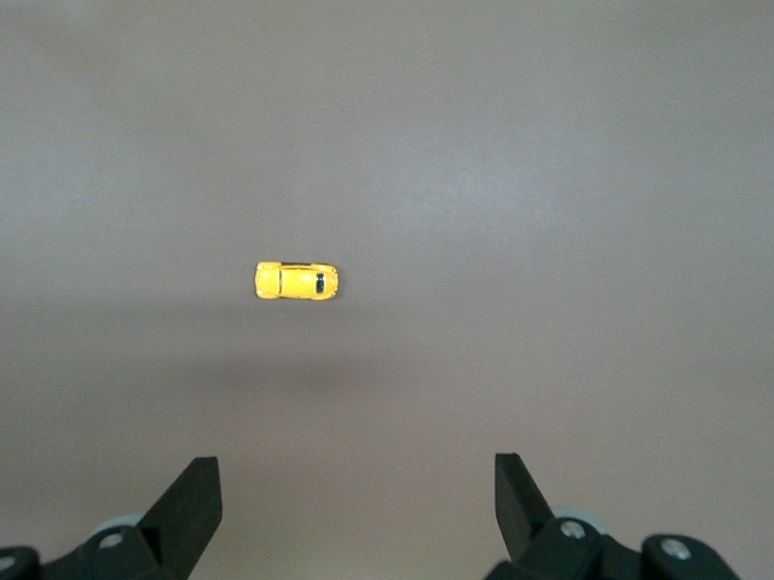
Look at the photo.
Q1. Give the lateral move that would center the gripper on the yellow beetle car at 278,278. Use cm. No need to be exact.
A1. left by 12 centimetres

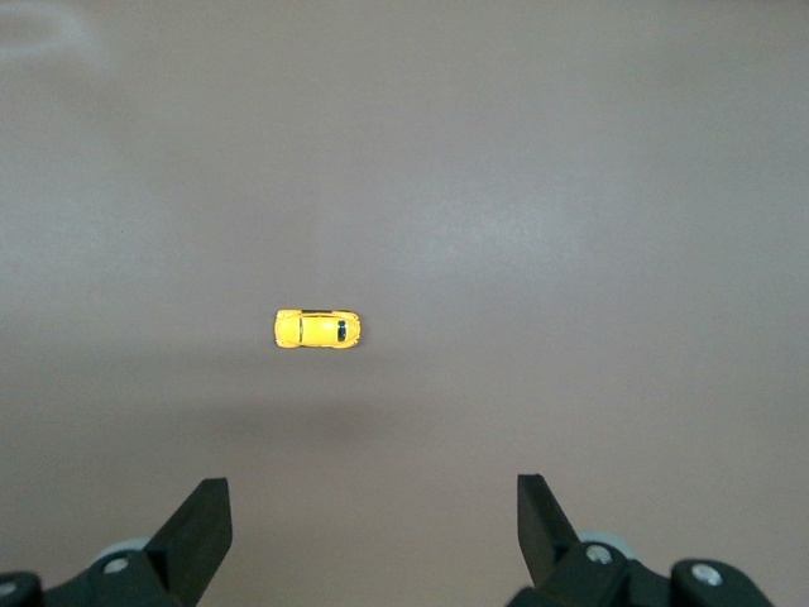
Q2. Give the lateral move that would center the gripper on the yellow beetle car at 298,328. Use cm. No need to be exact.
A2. left by 12 centimetres

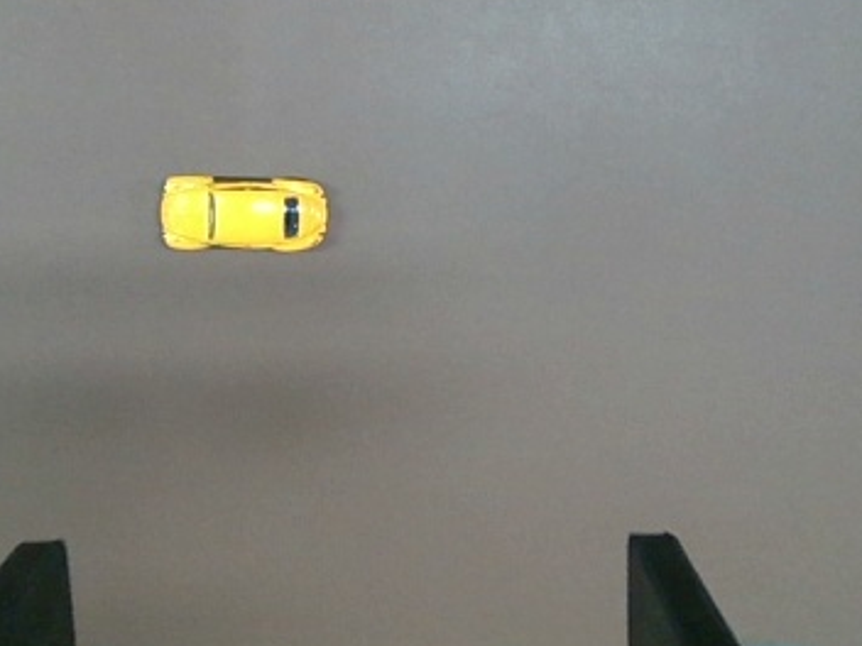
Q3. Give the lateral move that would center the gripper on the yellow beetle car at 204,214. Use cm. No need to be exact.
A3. left by 11 centimetres

